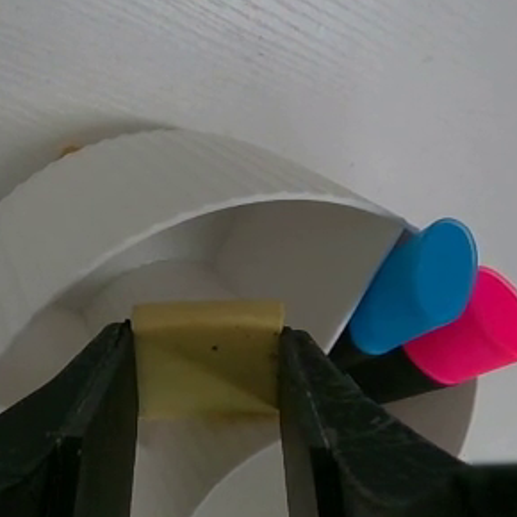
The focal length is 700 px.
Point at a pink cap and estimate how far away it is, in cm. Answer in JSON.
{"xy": [496, 334], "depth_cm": 17.0}
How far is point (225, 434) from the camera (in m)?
0.145
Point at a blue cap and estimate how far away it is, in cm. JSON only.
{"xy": [421, 289], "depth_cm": 15.7}
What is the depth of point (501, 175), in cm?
30.5
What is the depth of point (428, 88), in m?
0.271
